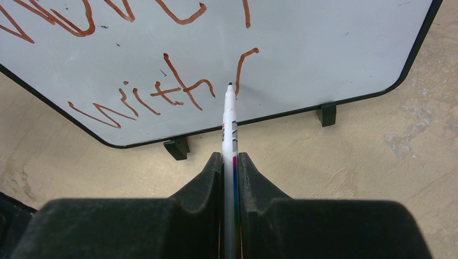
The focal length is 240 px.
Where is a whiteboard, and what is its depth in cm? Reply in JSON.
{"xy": [132, 63], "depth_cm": 16.8}
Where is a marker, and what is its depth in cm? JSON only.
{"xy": [229, 150], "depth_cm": 13.8}
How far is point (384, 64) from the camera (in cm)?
18.1
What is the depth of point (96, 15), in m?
0.138
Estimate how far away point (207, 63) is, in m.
0.172
